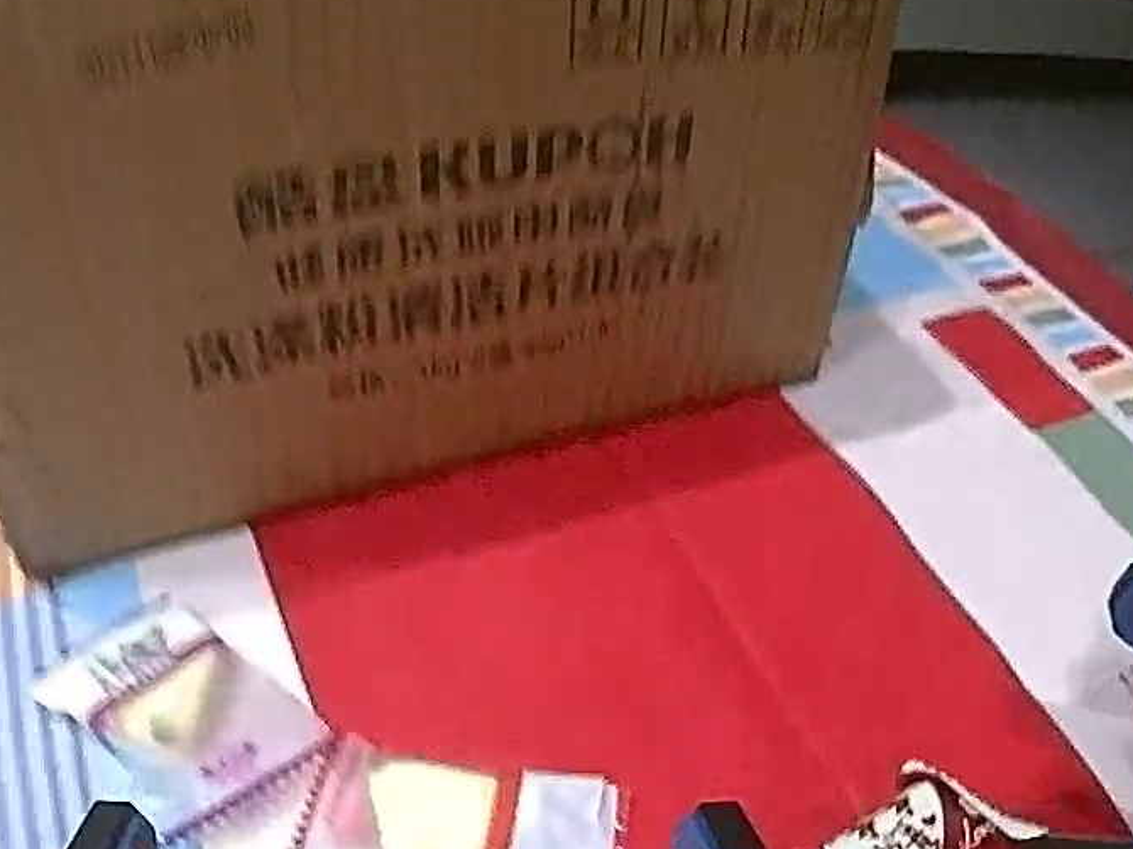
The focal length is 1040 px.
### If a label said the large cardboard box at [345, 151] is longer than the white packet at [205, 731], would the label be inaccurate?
no

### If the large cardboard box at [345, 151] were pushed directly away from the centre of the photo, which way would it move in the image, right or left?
left

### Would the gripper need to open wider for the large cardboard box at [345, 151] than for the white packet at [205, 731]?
yes

